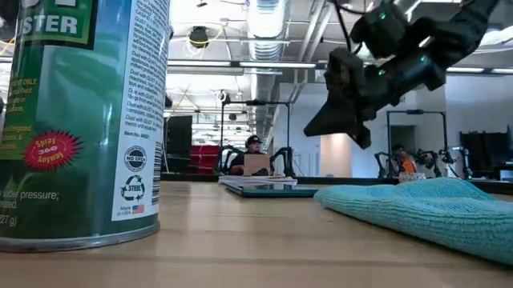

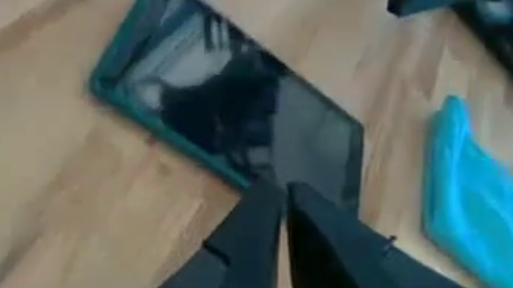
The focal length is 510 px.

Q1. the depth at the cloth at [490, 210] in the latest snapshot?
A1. Roughly 430mm from the viewpoint.

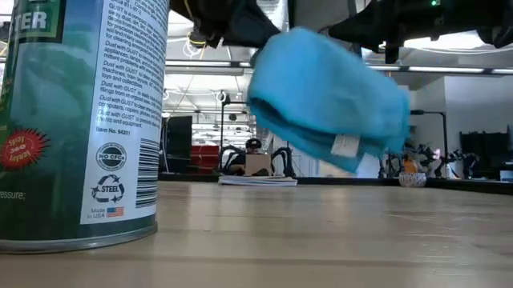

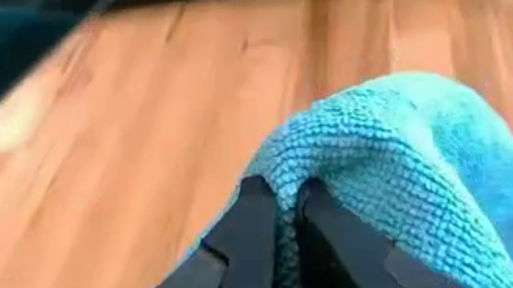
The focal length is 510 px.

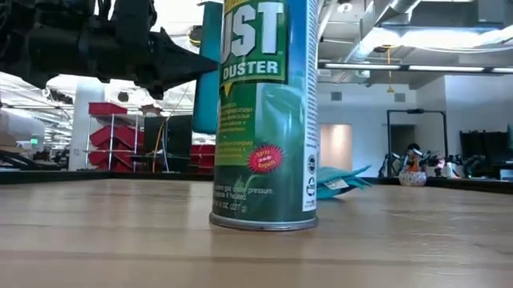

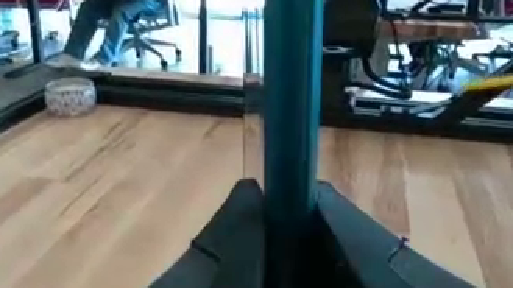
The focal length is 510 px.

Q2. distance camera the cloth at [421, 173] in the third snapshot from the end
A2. Estimated at 98mm.

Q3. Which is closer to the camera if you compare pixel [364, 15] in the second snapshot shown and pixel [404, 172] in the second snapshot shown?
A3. The nearer one is pixel [404, 172] in the second snapshot shown.

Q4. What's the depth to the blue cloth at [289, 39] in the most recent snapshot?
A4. It's roughly 78mm from the lens.

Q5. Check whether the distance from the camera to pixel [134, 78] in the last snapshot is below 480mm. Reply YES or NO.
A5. NO

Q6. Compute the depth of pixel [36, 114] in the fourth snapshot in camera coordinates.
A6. Depth: 477mm.

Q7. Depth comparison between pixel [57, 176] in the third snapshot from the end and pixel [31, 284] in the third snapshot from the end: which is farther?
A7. Pixel [57, 176] in the third snapshot from the end is deeper.

